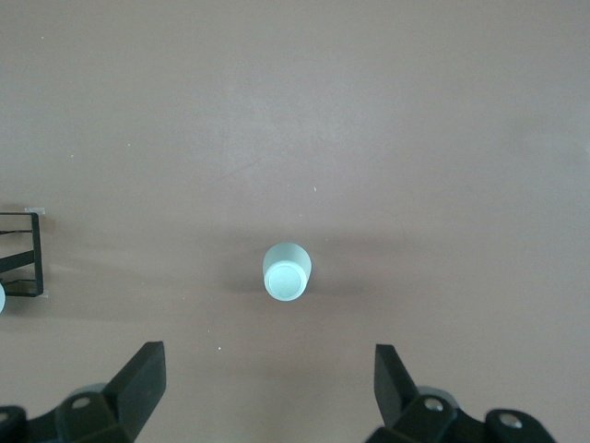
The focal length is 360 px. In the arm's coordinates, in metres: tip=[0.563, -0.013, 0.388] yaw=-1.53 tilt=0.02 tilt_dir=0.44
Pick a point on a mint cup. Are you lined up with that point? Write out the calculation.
Mint cup: at (288, 262)
Spot straight below the gripper: (289, 235)
Error right in the picture: about -0.001 m
Error up in the picture: about -0.025 m
Picture right, in the arm's axes = (cos(yaw), sin(yaw)) = (cos(-1.53), sin(-1.53)) = (0.041, -0.999)
Picture up, in the arm's axes = (-sin(yaw), cos(yaw)) = (0.999, 0.041)
Move = error right * picture right + error up * picture up = -0.001 * (0.041, -0.999) + (-0.025) * (0.999, 0.041) = (-0.025, 0.000) m
Goal = tip + move = (0.563, -0.013) + (-0.025, 0.000) = (0.538, -0.013) m
Distance to move = sqrt((-0.025)^2 + 0.000^2) = 0.025 m
Lined up (within 0.02 m)? 0.025 >= 0.02, so no
